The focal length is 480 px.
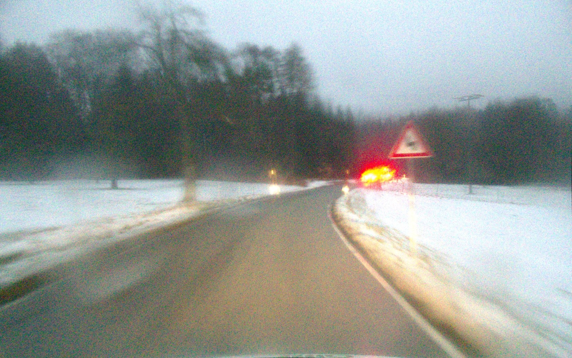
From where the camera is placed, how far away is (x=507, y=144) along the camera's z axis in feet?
31.3

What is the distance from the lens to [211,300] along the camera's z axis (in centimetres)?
611

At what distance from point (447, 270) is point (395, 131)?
4.27 m

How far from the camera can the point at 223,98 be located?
30109 millimetres

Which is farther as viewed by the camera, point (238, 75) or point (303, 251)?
point (238, 75)

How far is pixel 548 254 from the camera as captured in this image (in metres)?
12.7

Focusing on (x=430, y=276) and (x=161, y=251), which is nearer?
(x=430, y=276)

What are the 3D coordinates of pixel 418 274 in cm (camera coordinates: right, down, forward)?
(213, 155, 800)

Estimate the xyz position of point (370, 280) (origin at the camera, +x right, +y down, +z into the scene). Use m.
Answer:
(1.24, 1.54, 7.46)

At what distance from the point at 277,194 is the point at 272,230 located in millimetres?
32080

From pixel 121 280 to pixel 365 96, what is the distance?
5.85 m

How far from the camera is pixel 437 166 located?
9808 millimetres

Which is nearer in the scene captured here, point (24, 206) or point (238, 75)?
point (24, 206)

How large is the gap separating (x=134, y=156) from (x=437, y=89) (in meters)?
58.2

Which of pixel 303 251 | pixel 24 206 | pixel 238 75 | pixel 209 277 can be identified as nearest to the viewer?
pixel 209 277

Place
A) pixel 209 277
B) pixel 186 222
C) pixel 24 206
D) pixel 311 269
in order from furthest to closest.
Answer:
pixel 24 206
pixel 186 222
pixel 311 269
pixel 209 277

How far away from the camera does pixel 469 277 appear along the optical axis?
28.8 ft

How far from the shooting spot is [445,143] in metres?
9.77

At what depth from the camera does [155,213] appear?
2093 centimetres

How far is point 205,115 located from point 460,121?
23082 millimetres

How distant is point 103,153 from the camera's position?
6003 centimetres

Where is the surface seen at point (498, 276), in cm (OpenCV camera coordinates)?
(393, 180, 909)

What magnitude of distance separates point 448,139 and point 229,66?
18.9m
